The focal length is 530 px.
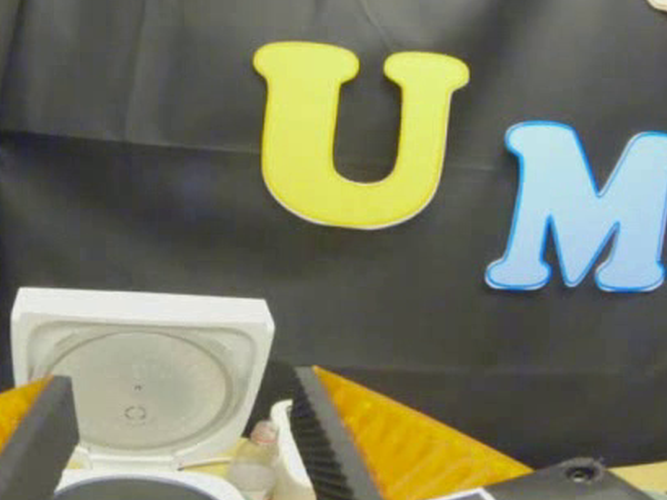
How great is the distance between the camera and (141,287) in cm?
92.1

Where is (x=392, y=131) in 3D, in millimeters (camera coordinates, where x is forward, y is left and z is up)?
(837, -102, 216)

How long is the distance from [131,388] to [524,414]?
74.5 centimetres

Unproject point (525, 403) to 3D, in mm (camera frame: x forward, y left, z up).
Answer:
(919, -383, -340)

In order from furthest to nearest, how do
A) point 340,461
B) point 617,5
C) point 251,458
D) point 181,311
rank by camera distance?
point 617,5 → point 251,458 → point 181,311 → point 340,461

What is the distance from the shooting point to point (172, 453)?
22.29 inches

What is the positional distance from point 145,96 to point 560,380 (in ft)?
3.234

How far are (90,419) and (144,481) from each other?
120 mm

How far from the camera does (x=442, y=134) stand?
2.685 feet

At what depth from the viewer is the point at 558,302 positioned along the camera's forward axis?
34.44 inches

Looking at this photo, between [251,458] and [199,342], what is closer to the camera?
[199,342]

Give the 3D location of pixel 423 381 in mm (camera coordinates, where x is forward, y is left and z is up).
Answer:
(922, -174, -274)

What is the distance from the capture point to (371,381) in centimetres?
92.8

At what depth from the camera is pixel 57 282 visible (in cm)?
92.9

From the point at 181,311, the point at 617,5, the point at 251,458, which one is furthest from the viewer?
the point at 617,5

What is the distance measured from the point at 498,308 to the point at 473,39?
1.681ft

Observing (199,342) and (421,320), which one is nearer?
(199,342)

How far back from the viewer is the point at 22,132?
87.1 cm

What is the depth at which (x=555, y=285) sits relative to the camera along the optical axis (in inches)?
34.22

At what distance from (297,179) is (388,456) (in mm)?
764

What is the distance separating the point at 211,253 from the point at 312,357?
0.924ft

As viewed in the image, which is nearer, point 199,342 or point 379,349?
point 199,342

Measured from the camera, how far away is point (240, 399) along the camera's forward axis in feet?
1.803
